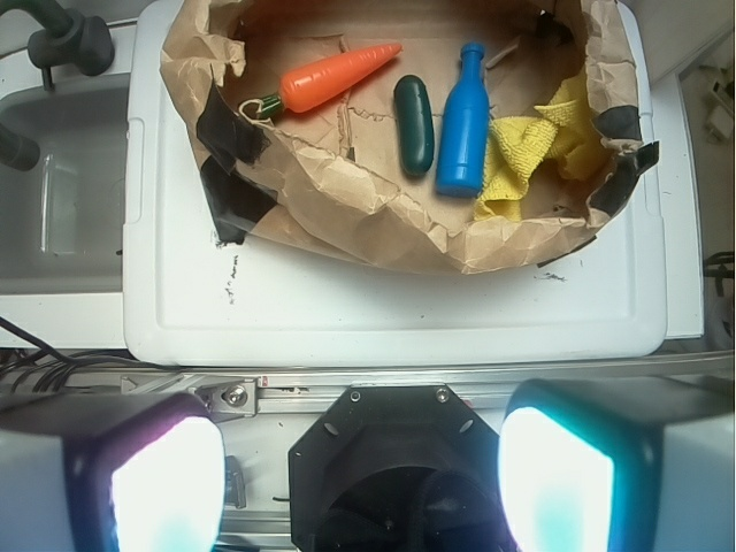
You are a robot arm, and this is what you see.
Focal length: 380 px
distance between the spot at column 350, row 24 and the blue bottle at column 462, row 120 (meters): 0.136
